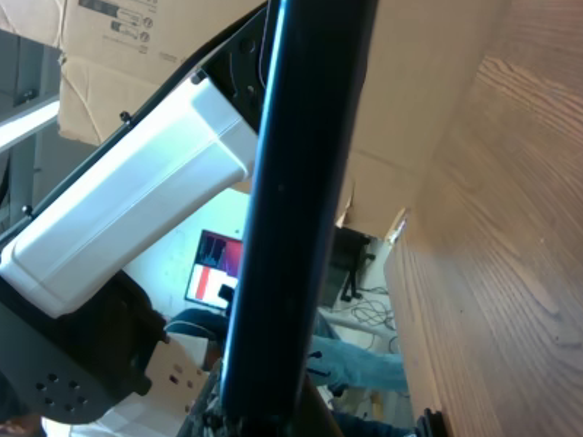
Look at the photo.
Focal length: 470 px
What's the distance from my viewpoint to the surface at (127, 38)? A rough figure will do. about 765 millimeters
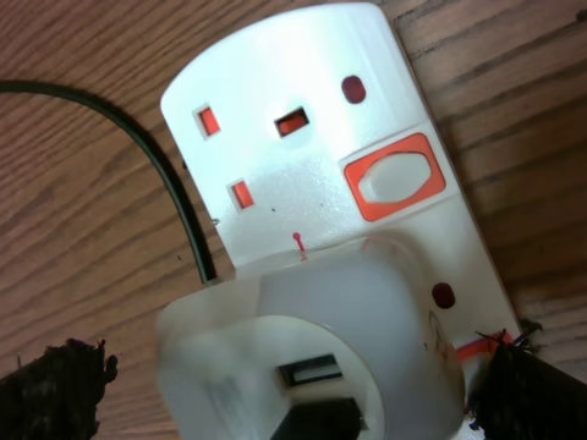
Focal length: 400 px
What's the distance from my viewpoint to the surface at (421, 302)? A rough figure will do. about 75 millimeters
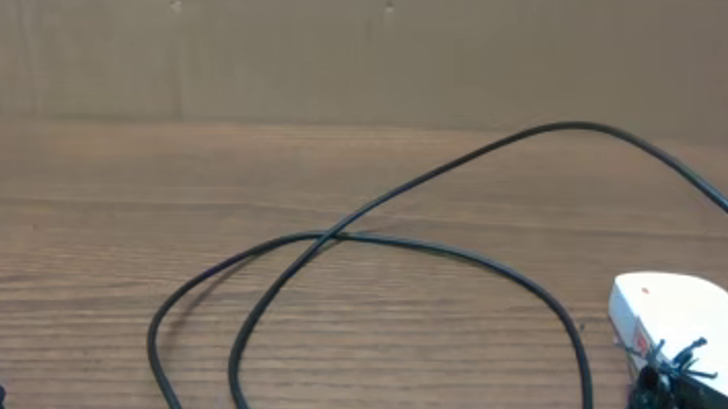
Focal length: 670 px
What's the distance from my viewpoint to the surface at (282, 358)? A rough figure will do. about 364 millimeters
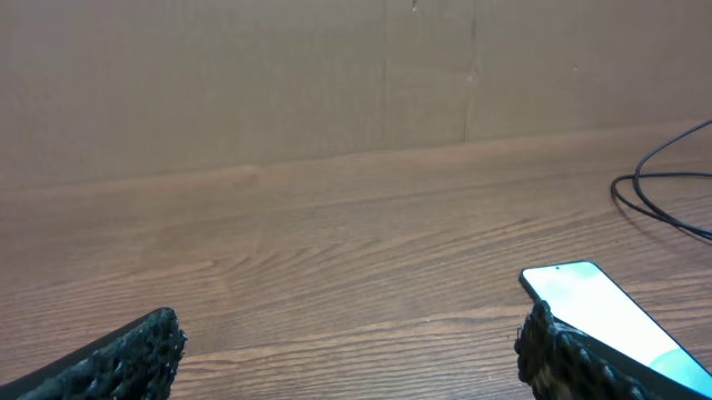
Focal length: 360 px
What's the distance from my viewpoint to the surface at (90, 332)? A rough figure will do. about 316 millimeters
